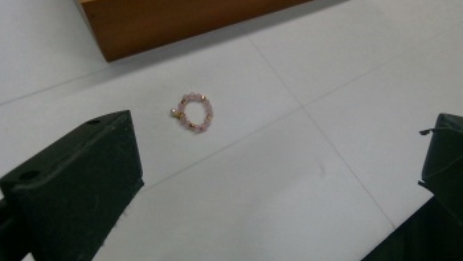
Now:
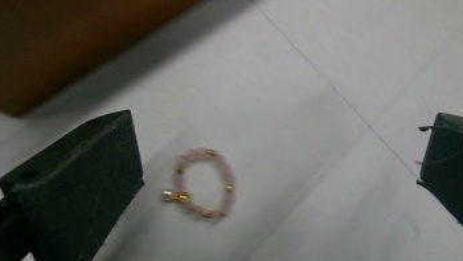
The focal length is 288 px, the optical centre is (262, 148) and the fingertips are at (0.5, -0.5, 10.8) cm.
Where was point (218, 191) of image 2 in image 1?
[202, 117]
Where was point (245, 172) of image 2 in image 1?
[219, 112]
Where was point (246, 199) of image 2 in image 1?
[216, 126]
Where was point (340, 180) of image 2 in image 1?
[276, 130]
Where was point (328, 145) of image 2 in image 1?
[274, 110]
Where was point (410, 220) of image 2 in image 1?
[319, 163]
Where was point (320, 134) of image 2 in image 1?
[270, 104]
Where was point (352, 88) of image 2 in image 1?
[295, 85]
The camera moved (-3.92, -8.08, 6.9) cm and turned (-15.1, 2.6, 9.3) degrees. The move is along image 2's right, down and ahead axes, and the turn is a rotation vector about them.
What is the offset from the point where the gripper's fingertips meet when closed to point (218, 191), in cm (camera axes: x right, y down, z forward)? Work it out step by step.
Same point in image 1: (202, 117)
Lens distortion: small
Without the rotation = (202, 117) rotated by (15.1, -2.6, -9.3) degrees = (173, 48)
Parallax in y = 48 - 191 = -143 px
Pixels from centre = 48 - 148 = -100 px
Depth = (focal length · move down - pixels from centre · move ahead) / parallax = (288 · (-8.08) - (-100) · 6.9) / (-143) = (-2327.04 - (-690)) / (-143) = -1637.04 / (-143) = 11.4 cm
Right of the camera = (x - centre x) · depth / focal length = (218 - 262) · 11.4 / 288 = -1.7 cm
Down from the camera = (y - centre y) · depth / focal length = (191 - 148) · 11.4 / 288 = 1.7 cm
Offset = (right, down, depth) - fingertips = (-1.7, 1.7, 11.4) - (0.5, -0.5, 10.8) = (-2.2, 2.2, 0.6) cm
If I closed now, would that point be between the fingertips? no
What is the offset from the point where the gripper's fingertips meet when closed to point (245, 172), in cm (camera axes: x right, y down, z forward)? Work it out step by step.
Same point in image 1: (219, 112)
Lens distortion: small
Without the rotation = (219, 112) rotated by (15.1, -2.6, -9.3) degrees = (190, 39)
Parallax in y = 39 - 172 = -133 px
Pixels from centre = 39 - 148 = -109 px
Depth = (focal length · move down - pixels from centre · move ahead) / parallax = (288 · (-8.08) - (-109) · 6.9) / (-133) = (-2327.04 - (-752.1)) / (-133) = -1574.94 / (-133) = 11.8 cm
Right of the camera = (x - centre x) · depth / focal length = (245 - 262) · 11.8 / 288 = -0.7 cm
Down from the camera = (y - centre y) · depth / focal length = (172 - 148) · 11.8 / 288 = 1.0 cm
Offset = (right, down, depth) - fingertips = (-0.7, 1.0, 11.8) - (0.5, -0.5, 10.8) = (-1.2, 1.5, 1.0) cm
If I closed now, would that point be between the fingertips? maybe
